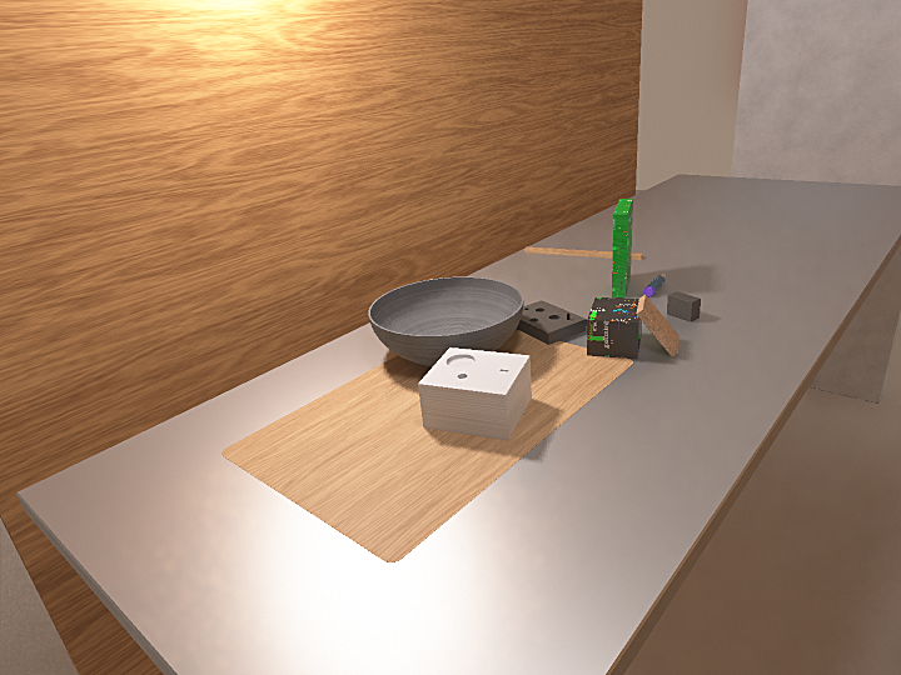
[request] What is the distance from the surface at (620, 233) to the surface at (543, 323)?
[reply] 0.23 m
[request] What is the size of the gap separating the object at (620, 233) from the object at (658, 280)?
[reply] 0.03 m
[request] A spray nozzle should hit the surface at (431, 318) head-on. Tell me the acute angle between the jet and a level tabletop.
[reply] 47 deg
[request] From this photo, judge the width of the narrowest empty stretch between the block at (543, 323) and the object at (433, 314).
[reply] 0.03 m
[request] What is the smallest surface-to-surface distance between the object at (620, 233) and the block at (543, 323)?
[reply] 0.13 m
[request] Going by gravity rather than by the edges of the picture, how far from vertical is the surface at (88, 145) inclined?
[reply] 0 deg
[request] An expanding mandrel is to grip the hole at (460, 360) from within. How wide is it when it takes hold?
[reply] 0.04 m
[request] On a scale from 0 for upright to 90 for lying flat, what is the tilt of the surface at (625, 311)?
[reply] 90 deg
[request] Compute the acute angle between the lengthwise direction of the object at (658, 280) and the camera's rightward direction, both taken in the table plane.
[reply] 56 deg
